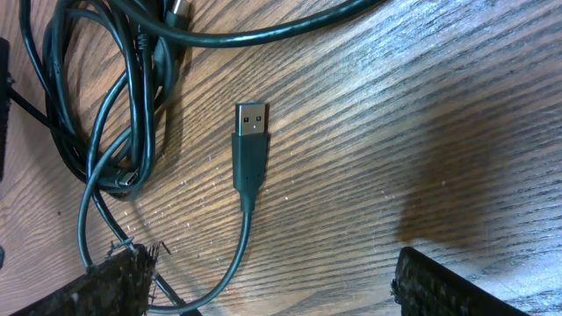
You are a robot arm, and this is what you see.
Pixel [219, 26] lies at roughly 12.5 centimetres from the camera.
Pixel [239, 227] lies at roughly 14.8 centimetres from the camera.
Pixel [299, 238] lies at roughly 13.2 centimetres from the camera.
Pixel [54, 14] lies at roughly 16.7 centimetres from the camera.
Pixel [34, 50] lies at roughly 19.4 centimetres from the camera.
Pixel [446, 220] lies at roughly 10.0 centimetres from the camera.
